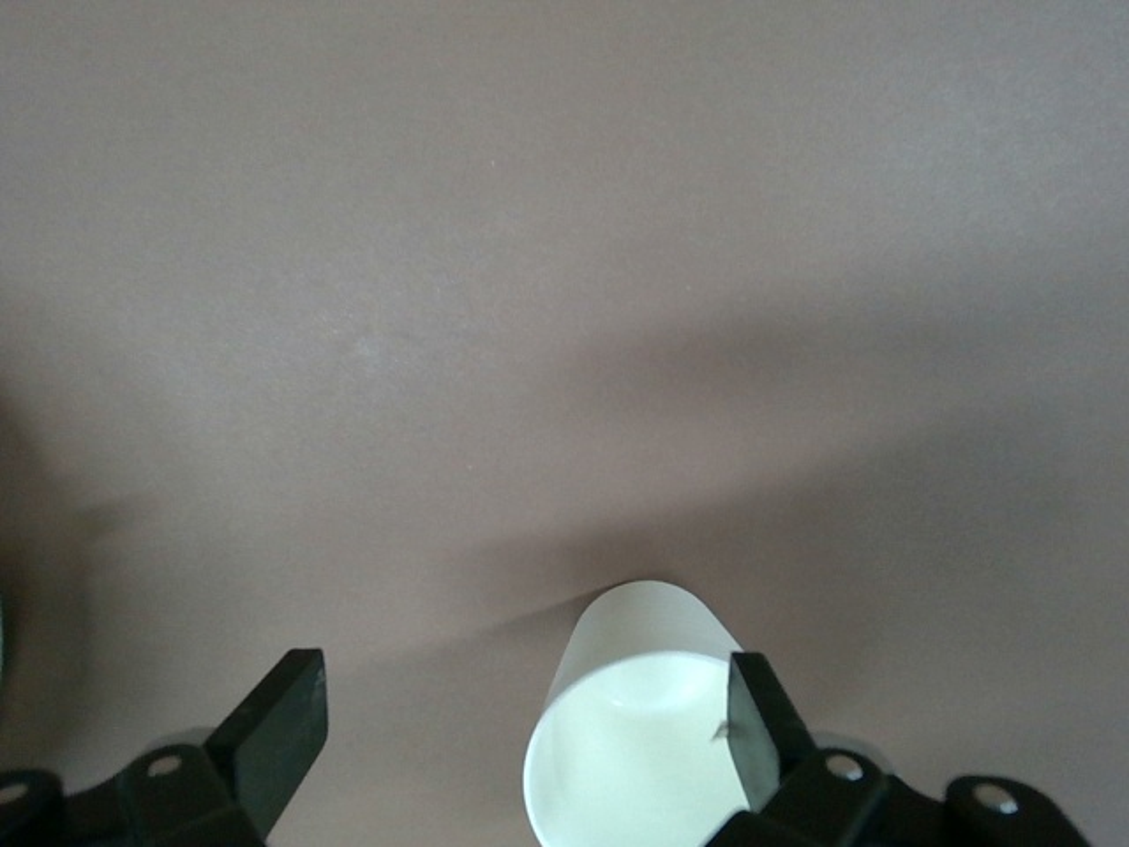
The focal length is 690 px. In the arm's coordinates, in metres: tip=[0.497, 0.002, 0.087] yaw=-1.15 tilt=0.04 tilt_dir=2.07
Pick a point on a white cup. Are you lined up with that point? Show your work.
White cup: pixel (613, 696)
Where the gripper would land: (554, 572)
Offset right in the image ≈ 0.022 m
Offset up in the image ≈ -0.049 m
Image right, in the arm's axes = (cos(yaw), sin(yaw)) = (cos(-1.15), sin(-1.15)) = (0.408, -0.913)
Image up, in the arm's axes = (-sin(yaw), cos(yaw)) = (0.913, 0.408)
Move = offset right × image right + offset up × image up = 0.022 × (0.408, -0.913) + (-0.049) × (0.913, 0.408) = (-0.036, -0.040) m
Target = tip + move = (0.497, 0.002) + (-0.036, -0.040) = (0.461, -0.038) m
Length of the move = √((-0.036)² + (-0.040)²) = 0.054 m
Lined up (within 0.02 m)? 0.054 ≥ 0.02, so no
